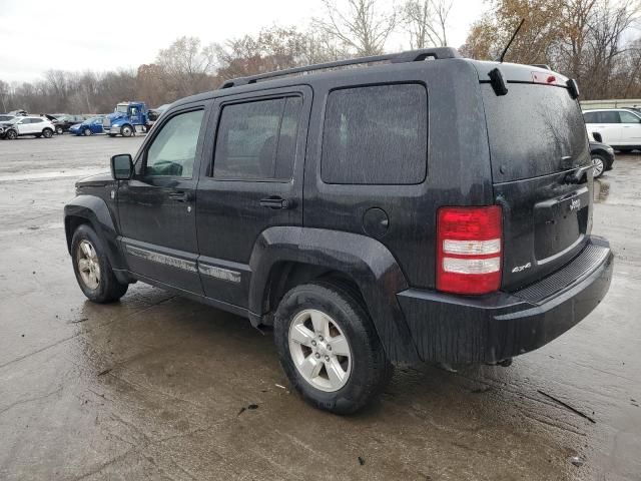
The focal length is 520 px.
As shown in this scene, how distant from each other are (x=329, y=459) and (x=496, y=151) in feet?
5.83

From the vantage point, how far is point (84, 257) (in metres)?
5.30

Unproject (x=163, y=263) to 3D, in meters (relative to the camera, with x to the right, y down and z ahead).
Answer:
(-1.25, 0.18, 4.18)

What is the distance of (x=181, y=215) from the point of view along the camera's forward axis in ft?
12.9

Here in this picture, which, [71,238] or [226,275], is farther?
[71,238]

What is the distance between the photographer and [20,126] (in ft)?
132

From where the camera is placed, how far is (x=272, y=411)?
126 inches

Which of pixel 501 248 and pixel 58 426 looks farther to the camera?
pixel 58 426

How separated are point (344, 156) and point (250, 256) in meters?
0.97

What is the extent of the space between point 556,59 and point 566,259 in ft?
121

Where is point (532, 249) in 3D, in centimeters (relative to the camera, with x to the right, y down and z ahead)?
(111, 4, 275)

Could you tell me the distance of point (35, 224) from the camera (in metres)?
9.38

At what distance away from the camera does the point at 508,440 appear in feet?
9.30

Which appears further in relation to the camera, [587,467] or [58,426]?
[58,426]

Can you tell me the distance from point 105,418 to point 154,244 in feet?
5.00

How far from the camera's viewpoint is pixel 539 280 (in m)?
2.87

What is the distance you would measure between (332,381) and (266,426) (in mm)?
457

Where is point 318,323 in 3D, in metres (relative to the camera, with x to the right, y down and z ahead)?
(-0.01, 0.49, 3.08)

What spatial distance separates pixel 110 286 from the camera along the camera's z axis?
502 centimetres

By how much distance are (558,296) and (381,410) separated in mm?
1225

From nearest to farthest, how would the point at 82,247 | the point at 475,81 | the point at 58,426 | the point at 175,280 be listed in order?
the point at 475,81 < the point at 58,426 < the point at 175,280 < the point at 82,247

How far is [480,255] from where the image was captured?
8.18ft

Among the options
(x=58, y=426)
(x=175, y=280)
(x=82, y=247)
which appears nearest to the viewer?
(x=58, y=426)
